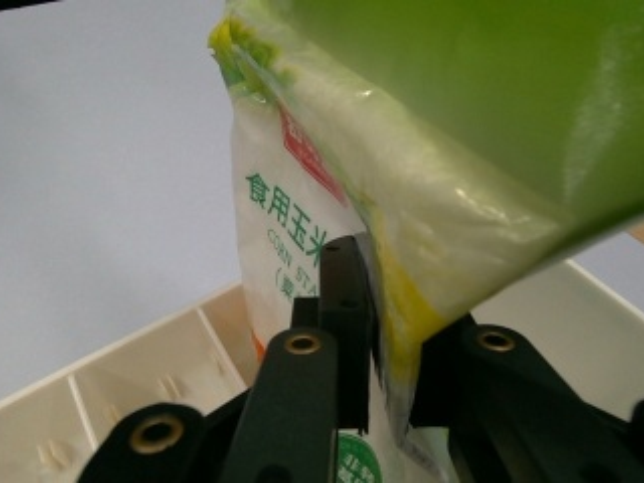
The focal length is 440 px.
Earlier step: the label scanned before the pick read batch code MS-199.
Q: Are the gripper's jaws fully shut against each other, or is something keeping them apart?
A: They are closed on the packaging, which sits between them and keeps them from meeting.
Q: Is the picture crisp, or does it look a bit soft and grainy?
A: It looks a bit soft and grainy, though the larger printing is still readable.
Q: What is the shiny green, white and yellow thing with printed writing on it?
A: It is a plastic bag of corn starch.
Q: What distance is there between the tray at x=157, y=353 and the bag at x=469, y=129? Give it in mm.
A: Best guess: 164 mm.
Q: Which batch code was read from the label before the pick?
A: The batch code was MS-199.
